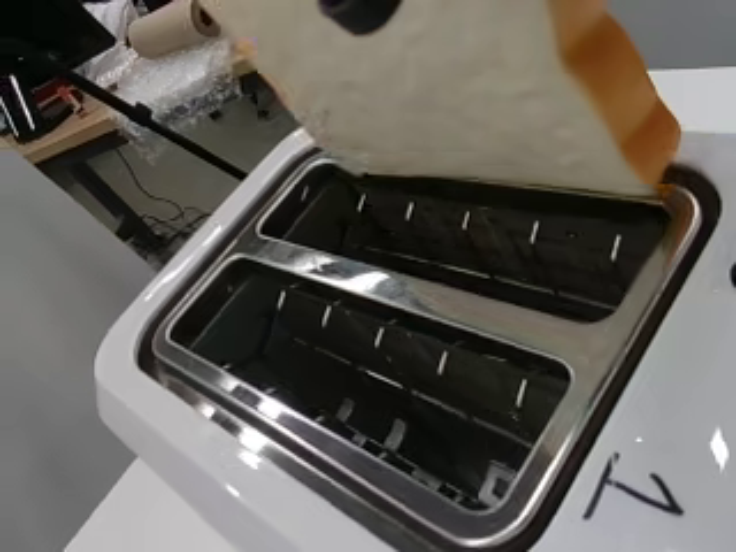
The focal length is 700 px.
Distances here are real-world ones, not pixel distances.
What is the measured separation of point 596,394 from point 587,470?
0.016 meters

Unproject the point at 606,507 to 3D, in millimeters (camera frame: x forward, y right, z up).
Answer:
(124, 41, -41)

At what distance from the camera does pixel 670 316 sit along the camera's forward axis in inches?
5.61

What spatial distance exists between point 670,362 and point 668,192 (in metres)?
0.049

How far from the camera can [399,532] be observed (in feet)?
0.462

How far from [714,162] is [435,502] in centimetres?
10.1

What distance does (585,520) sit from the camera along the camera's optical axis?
0.124 m

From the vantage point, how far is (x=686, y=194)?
0.162 meters

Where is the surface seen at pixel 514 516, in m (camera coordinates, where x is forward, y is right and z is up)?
(0.131, 0.027, -0.045)

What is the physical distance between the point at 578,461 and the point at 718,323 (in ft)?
0.126

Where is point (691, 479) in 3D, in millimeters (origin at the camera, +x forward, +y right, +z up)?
(120, 54, -35)

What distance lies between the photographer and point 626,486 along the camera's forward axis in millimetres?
124

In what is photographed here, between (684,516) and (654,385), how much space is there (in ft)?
0.086

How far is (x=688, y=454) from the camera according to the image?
0.402 ft

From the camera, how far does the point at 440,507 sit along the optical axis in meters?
0.140

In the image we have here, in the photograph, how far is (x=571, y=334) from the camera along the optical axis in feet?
0.500

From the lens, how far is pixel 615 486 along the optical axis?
0.125 meters
